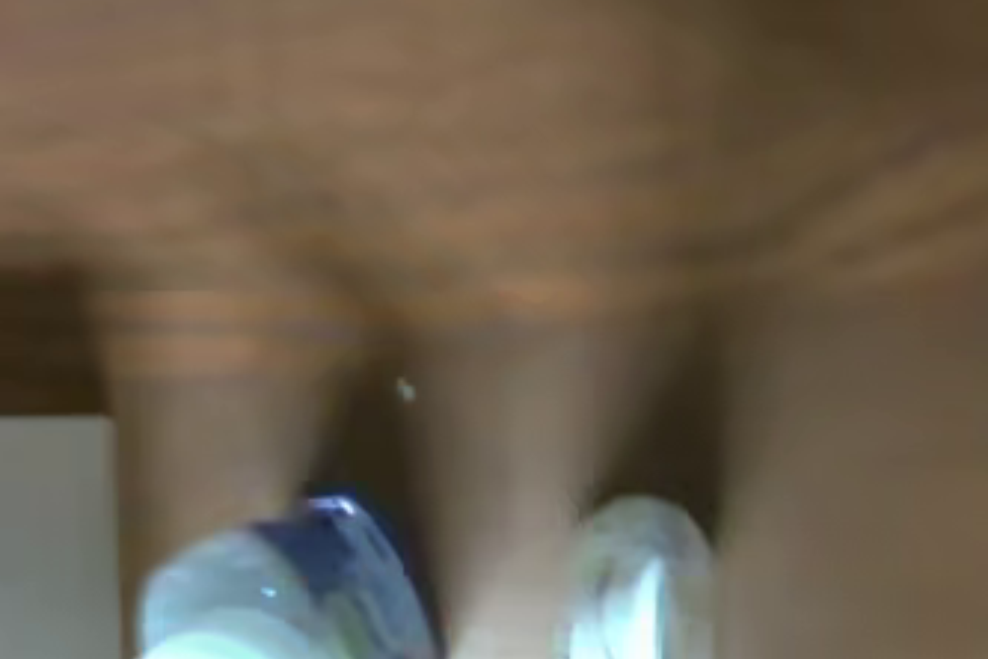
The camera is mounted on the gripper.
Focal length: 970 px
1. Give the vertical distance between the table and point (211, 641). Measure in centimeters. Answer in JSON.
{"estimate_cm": 11.7}
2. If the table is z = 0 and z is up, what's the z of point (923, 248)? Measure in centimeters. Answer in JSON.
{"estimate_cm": 0.0}
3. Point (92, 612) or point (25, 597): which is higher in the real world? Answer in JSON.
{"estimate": "point (25, 597)"}
